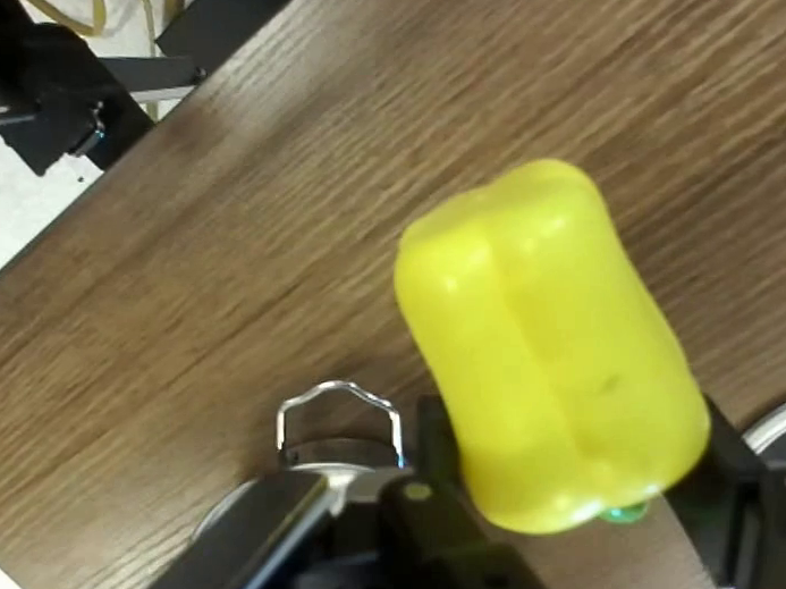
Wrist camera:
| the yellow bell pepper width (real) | 4cm |
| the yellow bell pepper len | 7cm |
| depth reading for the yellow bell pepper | 15cm |
